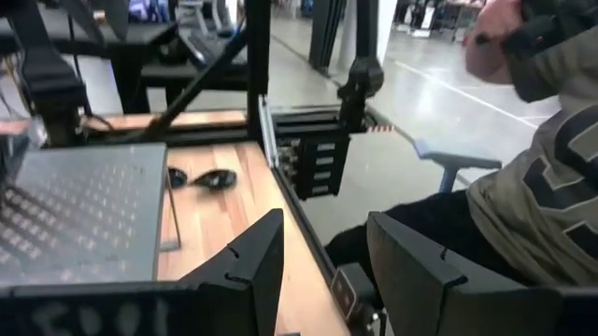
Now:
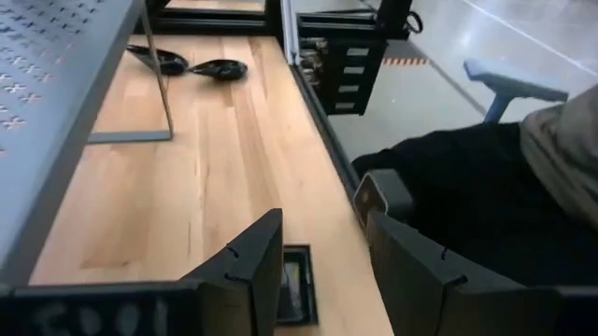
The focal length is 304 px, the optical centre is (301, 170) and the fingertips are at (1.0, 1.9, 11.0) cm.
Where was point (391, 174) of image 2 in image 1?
[356, 267]
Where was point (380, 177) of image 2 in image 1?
[348, 271]
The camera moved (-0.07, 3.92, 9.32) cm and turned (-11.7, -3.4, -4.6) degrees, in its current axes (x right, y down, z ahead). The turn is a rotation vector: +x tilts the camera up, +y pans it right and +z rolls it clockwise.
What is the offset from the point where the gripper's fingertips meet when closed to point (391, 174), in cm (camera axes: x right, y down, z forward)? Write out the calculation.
Same point in image 1: (356, 267)
Lens distortion: small
Corrected for the turn = (356, 267) rotated by (11.7, 3.4, 4.6) degrees = (367, 207)
Shift in y = 207 - 174 = 33 px
Pixels from centre = 207 - 170 = 37 px
Depth = (focal length * move down - pixels from centre * move ahead) / shift = (304 * 3.92 - 37 * 9.32) / 33 = (1191.68 - 344.84) / 33 = 846.84 / 33 = 25.7 cm
Right of the camera = (x - centre x) * depth / focal length = (391 - 301) * 25.7 / 304 = 7.6 cm
Down from the camera = (y - centre y) * depth / focal length = (174 - 170) * 25.7 / 304 = 0.3 cm
From the fingertips = (right, down, depth) - fingertips = (7.6, 0.3, 25.7) - (1.0, 1.9, 11.0) = (6.6, -1.6, 14.7) cm
Between the fingers? no
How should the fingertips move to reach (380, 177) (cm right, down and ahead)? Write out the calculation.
Same point in image 1: (348, 271)
Lens distortion: small
Corrected for the turn = (348, 271) rotated by (11.7, 3.4, 4.6) degrees = (359, 210)
Shift in y = 210 - 177 = 33 px
Pixels from centre = 210 - 170 = 40 px
Depth = (focal length * move down - pixels from centre * move ahead) / shift = (304 * 3.92 - 40 * 9.32) / 33 = (1191.68 - 372.8) / 33 = 818.88 / 33 = 24.8 cm
Right of the camera = (x - centre x) * depth / focal length = (380 - 301) * 24.8 / 304 = 6.4 cm
Down from the camera = (y - centre y) * depth / focal length = (177 - 170) * 24.8 / 304 = 0.6 cm
From the fingertips = (right, down, depth) - fingertips = (6.4, 0.6, 24.8) - (1.0, 1.9, 11.0) = (5.4, -1.3, 13.8) cm
Between the fingers? no
